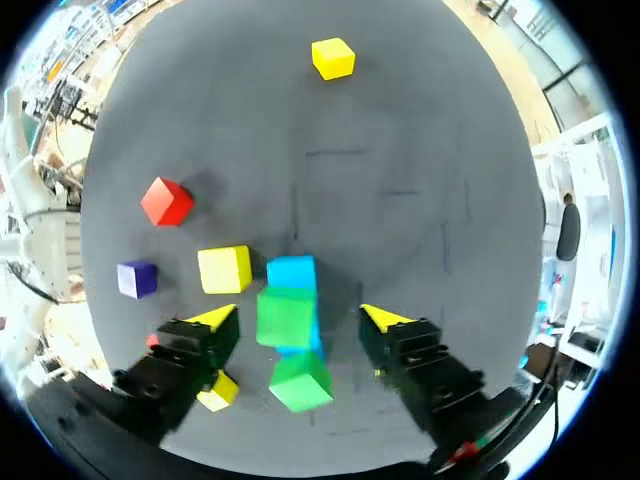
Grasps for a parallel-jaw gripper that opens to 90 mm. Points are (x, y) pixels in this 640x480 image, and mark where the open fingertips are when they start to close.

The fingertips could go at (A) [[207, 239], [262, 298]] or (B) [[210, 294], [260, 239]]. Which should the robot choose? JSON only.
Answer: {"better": "B", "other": "blocked"}

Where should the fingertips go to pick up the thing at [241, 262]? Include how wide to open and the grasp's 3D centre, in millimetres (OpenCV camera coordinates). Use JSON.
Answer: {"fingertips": [[224, 296], [237, 235]], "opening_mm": 52, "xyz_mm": [-60, 27, 158]}

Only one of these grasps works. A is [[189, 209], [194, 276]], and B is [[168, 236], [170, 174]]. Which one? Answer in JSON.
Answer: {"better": "B", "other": "finger_hits_object"}

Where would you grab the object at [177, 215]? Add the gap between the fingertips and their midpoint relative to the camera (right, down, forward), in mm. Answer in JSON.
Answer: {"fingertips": [[161, 242], [185, 165]], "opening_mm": 74, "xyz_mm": [-120, -26, 161]}

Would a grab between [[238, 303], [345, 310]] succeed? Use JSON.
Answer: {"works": true}

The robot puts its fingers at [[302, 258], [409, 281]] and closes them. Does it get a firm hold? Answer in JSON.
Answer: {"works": false, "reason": "slips"}

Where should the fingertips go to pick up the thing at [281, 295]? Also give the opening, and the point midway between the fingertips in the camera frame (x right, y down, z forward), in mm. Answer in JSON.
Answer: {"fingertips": [[252, 291], [330, 295]], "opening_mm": 52, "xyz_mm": [-10, 40, 135]}

